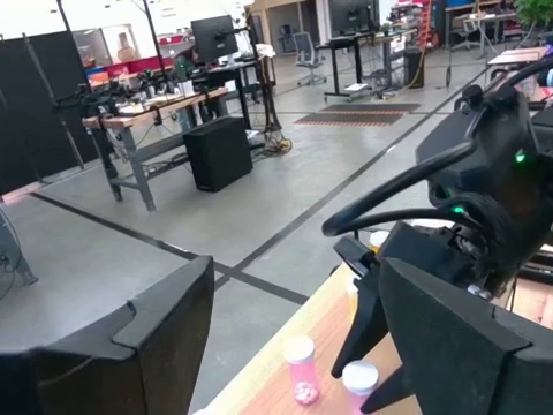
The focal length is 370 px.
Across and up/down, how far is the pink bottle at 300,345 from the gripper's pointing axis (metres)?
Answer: It's 0.01 m to the right and 0.16 m down in the gripper's frame.
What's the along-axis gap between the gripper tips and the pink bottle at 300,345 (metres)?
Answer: Approx. 0.16 m.
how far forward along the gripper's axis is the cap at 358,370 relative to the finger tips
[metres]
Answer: It's 0.13 m.
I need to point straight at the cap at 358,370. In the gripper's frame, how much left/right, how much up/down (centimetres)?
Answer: The in-plane displacement from the gripper axis to the cap at 358,370 amounts to 6 cm to the right and 16 cm down.
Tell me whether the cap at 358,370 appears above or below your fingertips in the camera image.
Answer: The cap at 358,370 appears below the fingertips in the camera image.
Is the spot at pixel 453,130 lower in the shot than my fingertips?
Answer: No.
